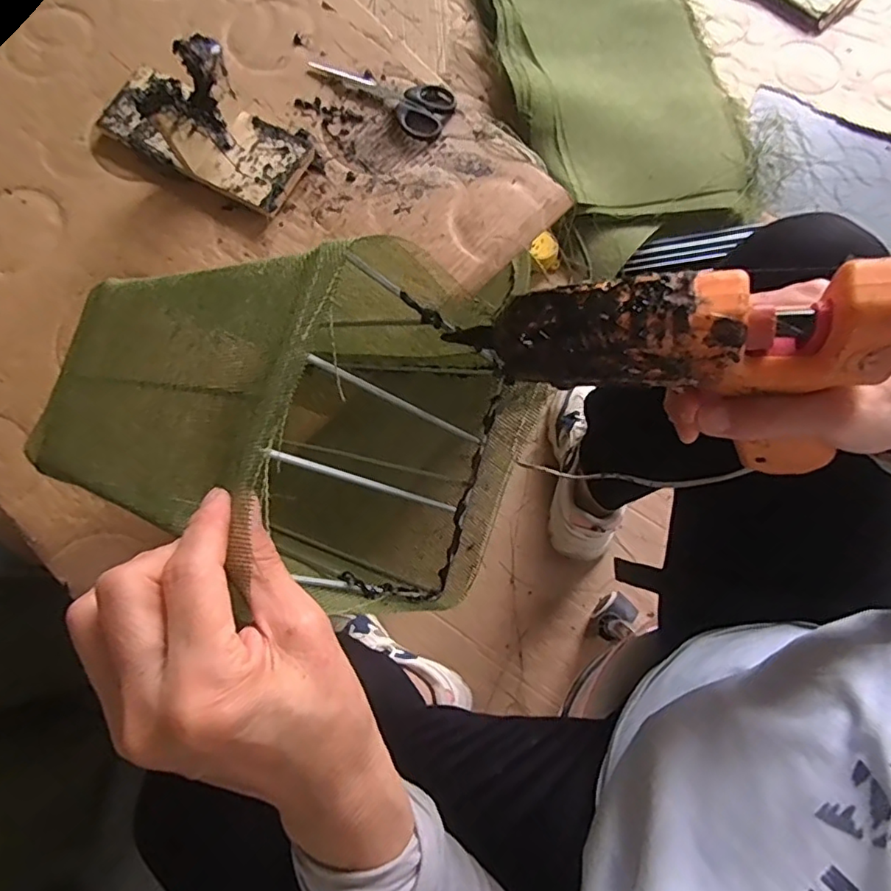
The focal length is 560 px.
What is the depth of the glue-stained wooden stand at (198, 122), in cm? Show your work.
Opposite edges: (136, 72), (306, 171)
Real span across the line of sight ~ 17.7 cm
Span in pixels = sqrt((306 - 136)**2 + (171 - 72)**2) = 197 px
Depth = focal length * real span / span in pixels = 560 * 17.7 / 197 = 50.3 cm
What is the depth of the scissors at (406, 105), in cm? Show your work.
Opposite edges: (308, 71), (455, 98)
Real span across the line of sight ~ 15.0 cm
Span in pixels = sqrt((455 - 308)**2 + (98 - 71)**2) = 149 px
Depth = focal length * real span / span in pixels = 560 * 15.0 / 149 = 56.4 cm
